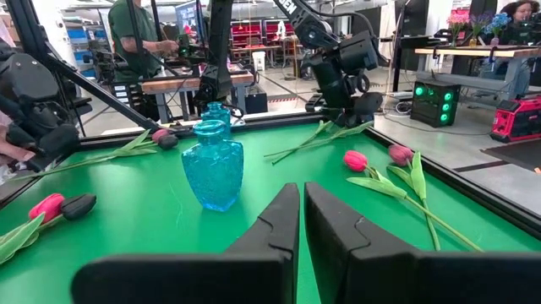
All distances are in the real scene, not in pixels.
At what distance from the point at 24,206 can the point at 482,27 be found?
3961mm

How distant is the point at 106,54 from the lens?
6.199ft

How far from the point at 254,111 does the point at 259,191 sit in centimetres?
231.7

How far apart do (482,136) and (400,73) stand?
1958 mm

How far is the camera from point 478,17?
3102 mm

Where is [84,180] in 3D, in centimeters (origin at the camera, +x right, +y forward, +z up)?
(-36.2, 53.6, -5.9)

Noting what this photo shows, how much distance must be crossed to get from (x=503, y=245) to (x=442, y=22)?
440.6 centimetres

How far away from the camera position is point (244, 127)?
2.481 feet

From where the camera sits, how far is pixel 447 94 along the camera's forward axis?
2998mm

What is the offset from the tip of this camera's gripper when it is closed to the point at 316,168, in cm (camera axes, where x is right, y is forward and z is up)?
(7.8, 41.3, -1.7)

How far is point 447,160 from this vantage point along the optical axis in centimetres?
234.6

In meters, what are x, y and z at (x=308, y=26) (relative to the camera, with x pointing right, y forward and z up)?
(0.079, 0.550, 0.246)

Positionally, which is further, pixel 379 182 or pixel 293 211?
pixel 379 182

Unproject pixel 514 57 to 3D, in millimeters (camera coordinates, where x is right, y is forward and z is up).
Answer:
(2226, 2496, 837)

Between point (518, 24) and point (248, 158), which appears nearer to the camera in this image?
point (248, 158)

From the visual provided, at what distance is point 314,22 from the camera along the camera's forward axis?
549 millimetres

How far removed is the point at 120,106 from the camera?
0.68 metres

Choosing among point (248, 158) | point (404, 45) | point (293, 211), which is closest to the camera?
point (293, 211)

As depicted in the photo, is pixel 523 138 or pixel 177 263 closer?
pixel 177 263

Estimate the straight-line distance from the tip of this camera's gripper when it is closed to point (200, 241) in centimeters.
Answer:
27.5

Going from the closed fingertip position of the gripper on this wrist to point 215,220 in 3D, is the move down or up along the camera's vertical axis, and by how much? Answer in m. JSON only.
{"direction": "down", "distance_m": 0.081}

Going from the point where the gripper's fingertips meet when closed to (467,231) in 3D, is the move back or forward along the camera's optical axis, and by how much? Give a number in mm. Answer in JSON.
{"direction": "forward", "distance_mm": 222}

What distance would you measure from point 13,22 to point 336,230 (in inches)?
31.87

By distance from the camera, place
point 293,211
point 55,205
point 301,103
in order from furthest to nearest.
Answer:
1. point 301,103
2. point 55,205
3. point 293,211

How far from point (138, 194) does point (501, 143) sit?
126.78 inches

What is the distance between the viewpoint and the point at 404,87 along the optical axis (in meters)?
4.35

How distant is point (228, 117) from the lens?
2.195 ft
